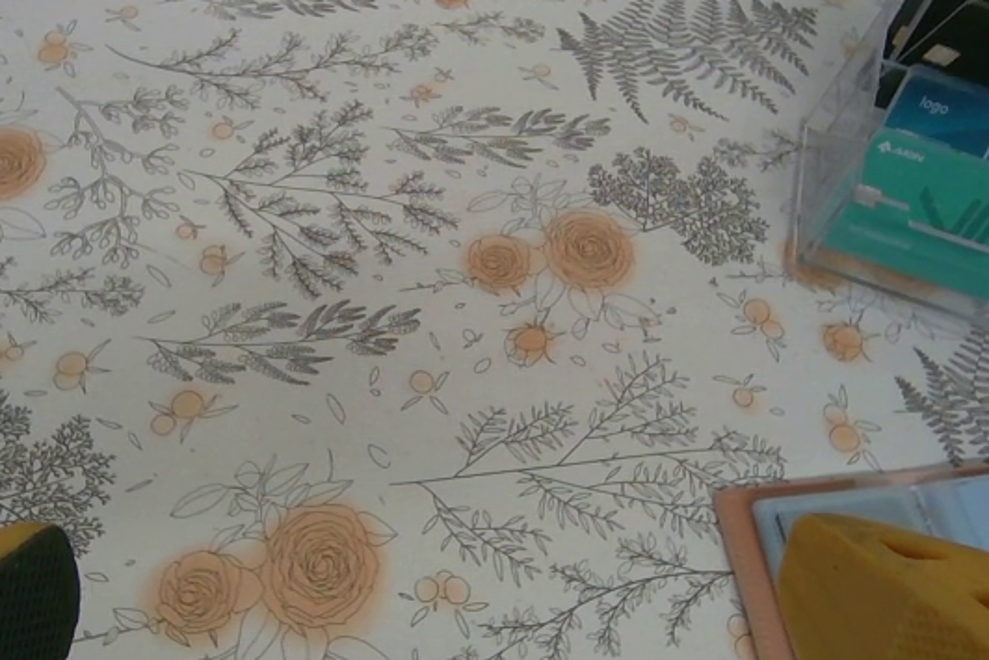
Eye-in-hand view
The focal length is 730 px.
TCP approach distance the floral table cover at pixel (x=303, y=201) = 9.3 in
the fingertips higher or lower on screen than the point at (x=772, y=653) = higher
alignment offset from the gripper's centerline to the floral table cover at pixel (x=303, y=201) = left: 2.0 in, then down: 1.3 in
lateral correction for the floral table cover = left
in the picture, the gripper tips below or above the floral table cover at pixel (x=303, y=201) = below
